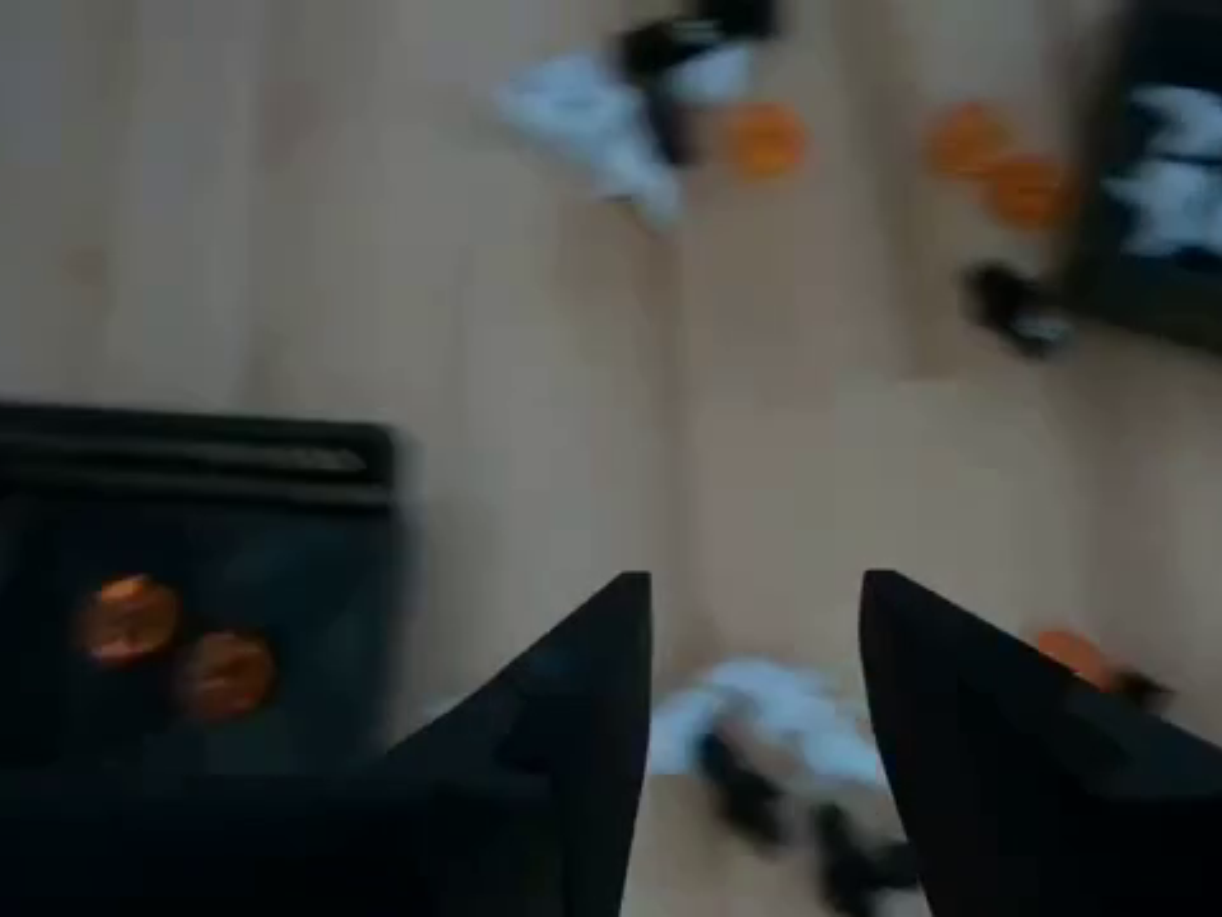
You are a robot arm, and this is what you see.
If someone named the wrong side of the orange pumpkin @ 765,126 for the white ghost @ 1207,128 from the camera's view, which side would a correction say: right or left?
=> right
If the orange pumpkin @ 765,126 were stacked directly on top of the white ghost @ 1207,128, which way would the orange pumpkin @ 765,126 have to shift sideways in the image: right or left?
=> right
